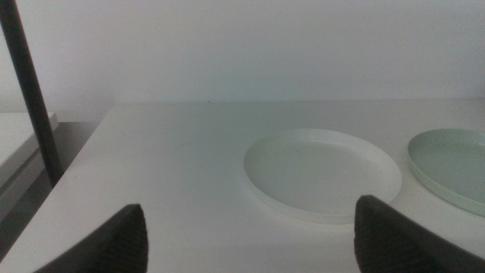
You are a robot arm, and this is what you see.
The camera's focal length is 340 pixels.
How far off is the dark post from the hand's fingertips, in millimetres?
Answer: About 370 millimetres.
